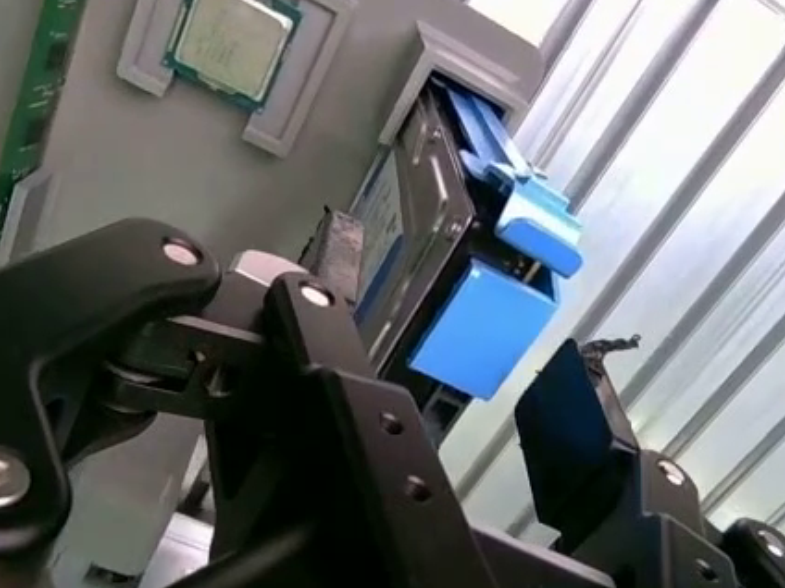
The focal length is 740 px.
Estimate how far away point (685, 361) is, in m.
0.34
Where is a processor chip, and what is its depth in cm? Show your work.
Pixel: (232, 37)
Edge pixels: (181, 15), (282, 56)
Size in the image = √((282 - 181)² + (56 - 15)²) = 109 px
Actual size ≈ 3.5 cm
Distance = focal length × actual size / size in the image = 740 × 3.5 / 109 = 23.8 cm
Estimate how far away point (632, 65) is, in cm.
27.0
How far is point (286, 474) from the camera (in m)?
0.10
